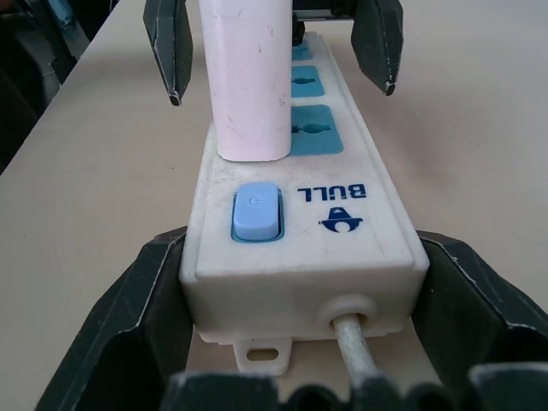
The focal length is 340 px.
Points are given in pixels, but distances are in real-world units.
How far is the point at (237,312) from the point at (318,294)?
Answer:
0.7 in
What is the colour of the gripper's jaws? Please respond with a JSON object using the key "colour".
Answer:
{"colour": "black"}
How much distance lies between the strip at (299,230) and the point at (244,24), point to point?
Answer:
1.9 in
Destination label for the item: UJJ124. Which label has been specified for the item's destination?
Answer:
Label UJJ124
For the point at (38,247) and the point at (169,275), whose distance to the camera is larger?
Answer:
The point at (38,247)
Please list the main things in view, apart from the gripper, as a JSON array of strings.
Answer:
["power strip", "pale pink cylindrical object", "power cable", "flat pale surface"]
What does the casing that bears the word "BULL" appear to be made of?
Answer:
It appears to be made of hard plastic.
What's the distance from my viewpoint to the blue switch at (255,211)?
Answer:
3.1 in
